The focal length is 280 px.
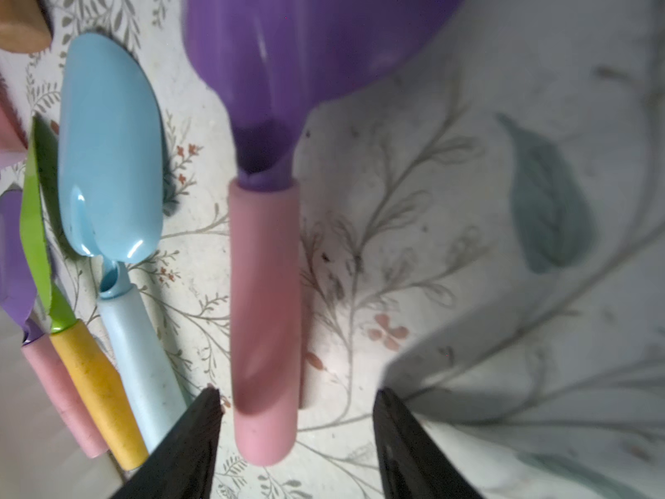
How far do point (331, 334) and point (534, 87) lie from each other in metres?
0.08

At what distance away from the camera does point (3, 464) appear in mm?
184

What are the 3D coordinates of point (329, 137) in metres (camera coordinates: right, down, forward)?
(-0.001, -0.030, 0.080)

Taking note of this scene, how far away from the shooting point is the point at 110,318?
0.12 metres

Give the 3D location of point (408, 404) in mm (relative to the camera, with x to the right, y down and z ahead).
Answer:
(25, 49, 99)

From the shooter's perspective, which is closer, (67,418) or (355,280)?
(355,280)

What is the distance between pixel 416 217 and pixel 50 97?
0.19 m

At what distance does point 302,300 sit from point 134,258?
0.07m

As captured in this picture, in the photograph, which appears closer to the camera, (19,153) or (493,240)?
(493,240)

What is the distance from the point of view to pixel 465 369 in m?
0.09

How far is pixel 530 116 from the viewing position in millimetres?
63

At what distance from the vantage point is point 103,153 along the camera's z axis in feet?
0.32

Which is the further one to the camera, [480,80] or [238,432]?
[238,432]

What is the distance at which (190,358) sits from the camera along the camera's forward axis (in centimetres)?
14.7

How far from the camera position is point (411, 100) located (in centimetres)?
7.0

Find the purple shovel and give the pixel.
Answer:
(262, 281)

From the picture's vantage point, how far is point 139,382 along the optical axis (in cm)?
13.0

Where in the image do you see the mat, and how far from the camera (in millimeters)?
(518,310), 77 millimeters

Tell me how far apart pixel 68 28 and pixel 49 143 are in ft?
0.21
